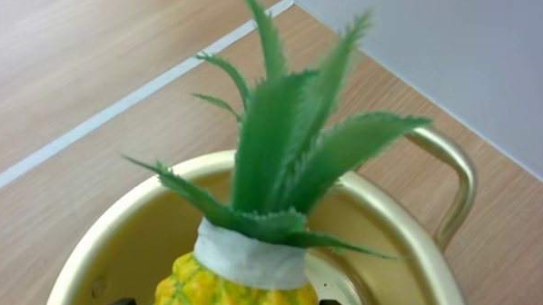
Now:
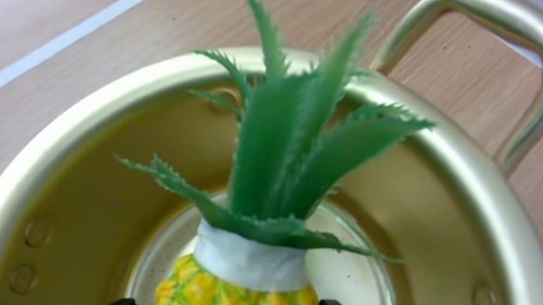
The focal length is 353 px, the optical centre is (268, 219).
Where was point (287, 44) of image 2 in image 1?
hidden
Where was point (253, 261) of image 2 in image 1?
moved
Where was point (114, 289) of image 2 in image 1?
out of view
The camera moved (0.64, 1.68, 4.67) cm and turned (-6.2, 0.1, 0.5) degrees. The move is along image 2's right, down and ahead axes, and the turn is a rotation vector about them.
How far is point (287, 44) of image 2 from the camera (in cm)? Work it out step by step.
Match in image 1: hidden, so can't triangulate
Depth ~ 20.0 cm
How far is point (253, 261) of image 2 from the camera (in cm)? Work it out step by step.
Match in image 1: it moved, so can't triangulate
Depth ~ 8.8 cm
